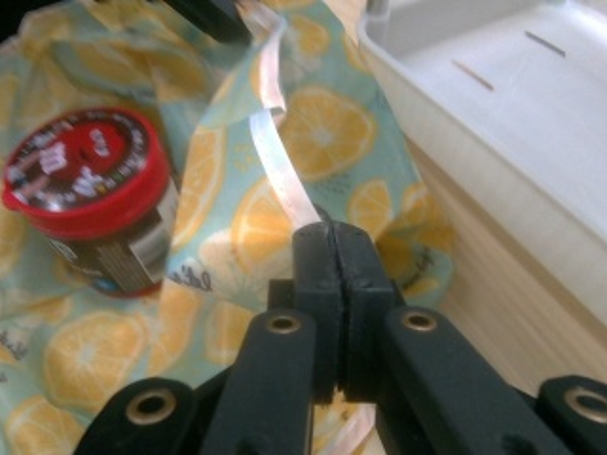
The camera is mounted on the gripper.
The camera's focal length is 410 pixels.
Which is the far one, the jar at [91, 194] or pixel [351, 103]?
pixel [351, 103]
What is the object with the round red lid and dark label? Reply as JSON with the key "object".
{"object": "jar"}
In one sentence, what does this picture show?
It shows a black gripper pinching the edge of a citrus-patterned fabric item on a wooden table, with a small container and a white tray nearby.
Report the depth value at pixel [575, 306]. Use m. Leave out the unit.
0.207
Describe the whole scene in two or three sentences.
A black gripper with brass-coloured rivets is holding the pale edge strip of a light green fabric item printed with orange slices. A small jar with a red lid rests on the fabric. To the right, a white tray with two thin sticks in it sits on a light wood surface.
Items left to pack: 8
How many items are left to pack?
8 items
